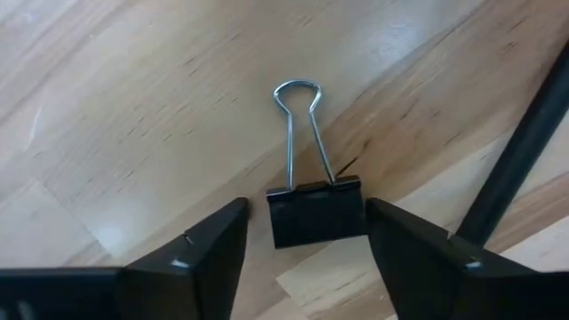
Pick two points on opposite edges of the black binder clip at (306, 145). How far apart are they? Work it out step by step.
Real span ≈ 5.8 cm
Endpoints: (296, 80), (321, 241)
Span in the image = √((321 - 296)² + (241 - 80)²) = 163 px
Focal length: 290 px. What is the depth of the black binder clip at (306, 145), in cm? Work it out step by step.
Depth = focal length × real span / span in the image = 290 × 5.8 / 163 = 10.3 cm
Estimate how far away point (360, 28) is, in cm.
9.7
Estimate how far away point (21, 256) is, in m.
0.11
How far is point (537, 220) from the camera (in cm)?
11.6
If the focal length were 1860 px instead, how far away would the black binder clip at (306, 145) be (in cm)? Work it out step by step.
Depth = focal length × real span / span in the image = 1860 × 5.8 / 163 = 66.2 cm
